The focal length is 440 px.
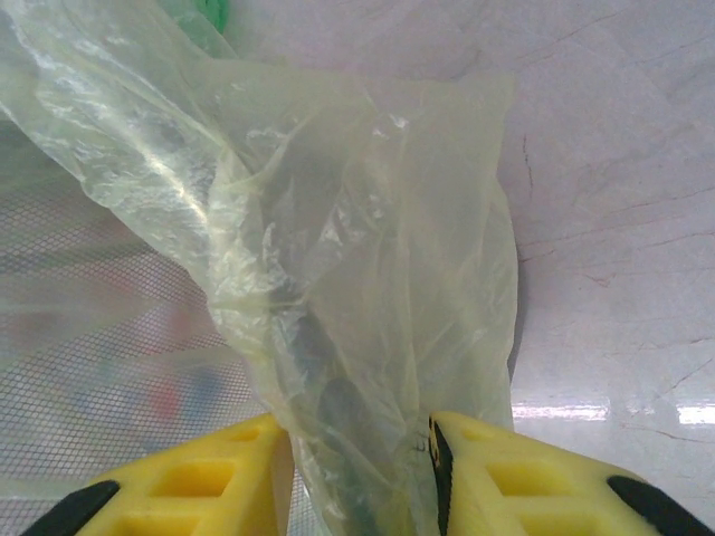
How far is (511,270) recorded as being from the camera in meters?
0.305

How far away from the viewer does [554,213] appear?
0.979ft

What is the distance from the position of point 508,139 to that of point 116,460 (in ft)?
1.067

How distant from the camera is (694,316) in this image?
27.1cm

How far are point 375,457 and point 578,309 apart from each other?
0.874 ft

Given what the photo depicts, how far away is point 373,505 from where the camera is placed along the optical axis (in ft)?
0.262

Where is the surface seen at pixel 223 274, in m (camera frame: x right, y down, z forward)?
(-0.025, 0.001, 0.086)

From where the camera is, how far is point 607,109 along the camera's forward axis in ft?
0.900

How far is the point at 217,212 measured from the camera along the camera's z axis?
9.0 centimetres

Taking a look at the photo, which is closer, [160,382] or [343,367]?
[343,367]

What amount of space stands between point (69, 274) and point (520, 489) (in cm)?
24.0

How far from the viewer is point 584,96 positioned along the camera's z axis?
27.9cm

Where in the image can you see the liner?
[358, 279]

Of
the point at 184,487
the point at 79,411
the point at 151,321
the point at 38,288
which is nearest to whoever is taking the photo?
the point at 184,487

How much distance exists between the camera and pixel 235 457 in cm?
7.1

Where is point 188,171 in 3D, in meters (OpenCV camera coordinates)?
(-0.035, -0.021, 0.093)

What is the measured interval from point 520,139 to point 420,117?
0.233 ft

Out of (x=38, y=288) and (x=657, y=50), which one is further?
(x=657, y=50)
